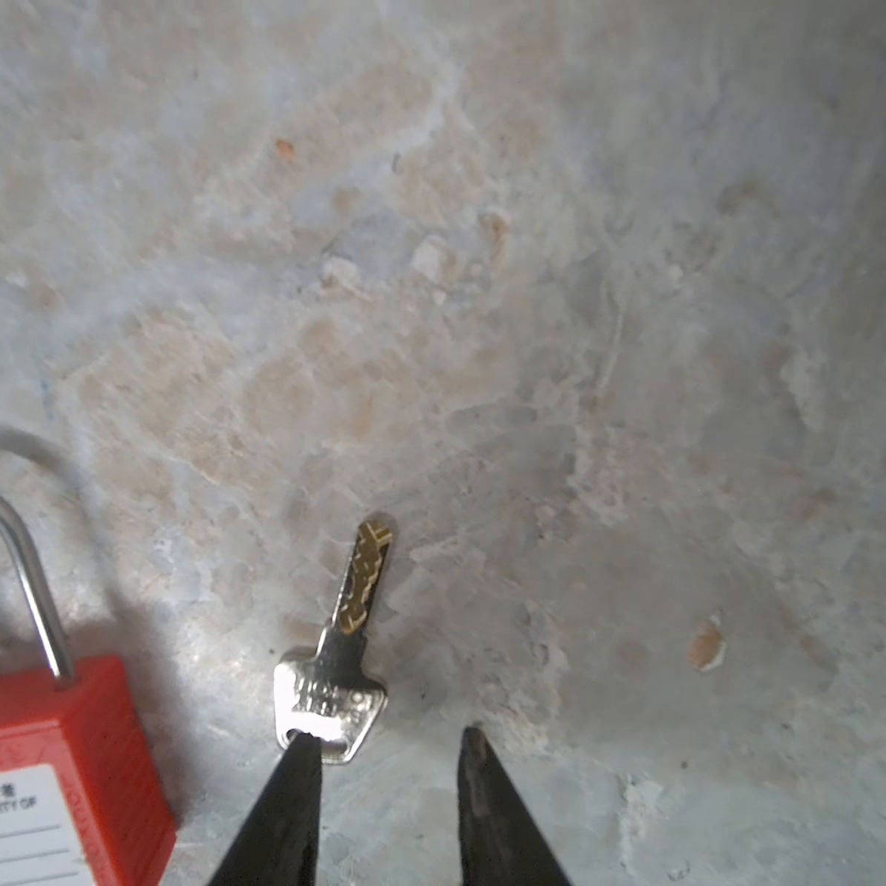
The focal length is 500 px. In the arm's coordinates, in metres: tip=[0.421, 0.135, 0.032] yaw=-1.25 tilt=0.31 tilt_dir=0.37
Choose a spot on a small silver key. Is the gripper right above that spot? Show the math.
Small silver key: at (345, 658)
Where the gripper would land: (373, 712)
Offset right in the picture ≈ -0.005 m
Offset up in the picture ≈ 0.012 m
Picture right, in the arm's axes = (cos(yaw), sin(yaw)) = (cos(-1.25), sin(-1.25)) = (0.315, -0.949)
Picture up, in the arm's axes = (-sin(yaw), cos(yaw)) = (0.949, 0.315)
Move = offset right × picture right + offset up × picture up = -0.005 × (0.315, -0.949) + 0.012 × (0.949, 0.315) = (0.010, 0.009) m
Target = tip + move = (0.421, 0.135) + (0.010, 0.009) = (0.431, 0.144) m
Length of the move = √(0.010² + 0.009²) = 0.013 m
Lined up (within 0.02 m)? 0.013 < 0.02, so yes
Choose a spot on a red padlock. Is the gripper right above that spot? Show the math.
Red padlock: at (24, 773)
Where the gripper would land: (373, 712)
Offset right in the picture ≈ -0.062 m
Offset up in the picture ≈ 0.001 m
Picture right, in the arm's axes = (cos(yaw), sin(yaw)) = (cos(-1.25), sin(-1.25)) = (0.315, -0.949)
Picture up, in the arm's axes = (-sin(yaw), cos(yaw)) = (0.949, 0.315)
Move = offset right × picture right + offset up × picture up = -0.062 × (0.315, -0.949) + 0.001 × (0.949, 0.315) = (-0.019, 0.059) m
Target = tip + move = (0.421, 0.135) + (-0.019, 0.059) = (0.402, 0.194) m
Length of the move = √((-0.019)² + 0.059²) = 0.062 m
Lined up (within 0.02 m)? 0.062 ≥ 0.02, so no
